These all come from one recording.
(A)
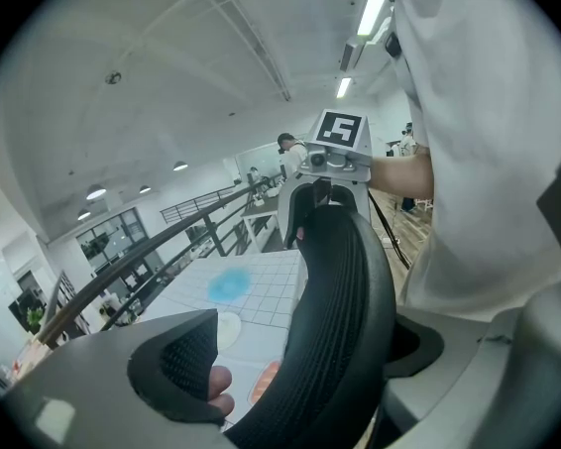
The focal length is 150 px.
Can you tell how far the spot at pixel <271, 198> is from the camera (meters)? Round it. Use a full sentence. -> The distance between the lens and the spot at pixel <271, 198> is 2.3 meters.
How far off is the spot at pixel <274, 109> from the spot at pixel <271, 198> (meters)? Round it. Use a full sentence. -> The actual distance between the spot at pixel <271, 198> and the spot at pixel <274, 109> is close to 4.0 meters.
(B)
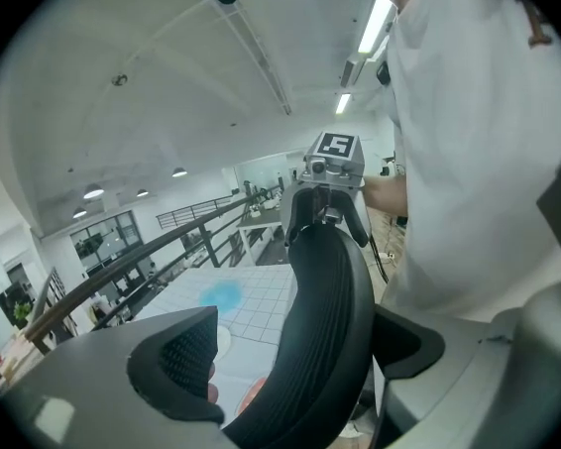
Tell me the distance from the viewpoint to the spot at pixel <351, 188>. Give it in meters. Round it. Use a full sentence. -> The range from the camera to the spot at pixel <351, 188> is 0.2 meters.
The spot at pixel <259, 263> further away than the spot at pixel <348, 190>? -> yep
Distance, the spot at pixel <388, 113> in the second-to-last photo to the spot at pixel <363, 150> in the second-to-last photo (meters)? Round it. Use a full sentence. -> The distance from the spot at pixel <388, 113> in the second-to-last photo to the spot at pixel <363, 150> in the second-to-last photo is 5.4 meters.
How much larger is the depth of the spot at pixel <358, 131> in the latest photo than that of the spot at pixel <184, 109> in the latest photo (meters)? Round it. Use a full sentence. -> Relative to the camera, the spot at pixel <358, 131> in the latest photo is deeper than the spot at pixel <184, 109> in the latest photo by 1.5 meters.
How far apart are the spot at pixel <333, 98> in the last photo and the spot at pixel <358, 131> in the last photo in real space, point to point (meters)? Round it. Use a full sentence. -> In the real scene, the spot at pixel <333, 98> in the last photo and the spot at pixel <358, 131> in the last photo are separated by 1.4 meters, point to point.
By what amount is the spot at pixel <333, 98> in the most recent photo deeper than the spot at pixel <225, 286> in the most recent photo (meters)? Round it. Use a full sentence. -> The distance from the camera to the spot at pixel <333, 98> in the most recent photo exceeds that to the spot at pixel <225, 286> in the most recent photo by 2.7 meters.
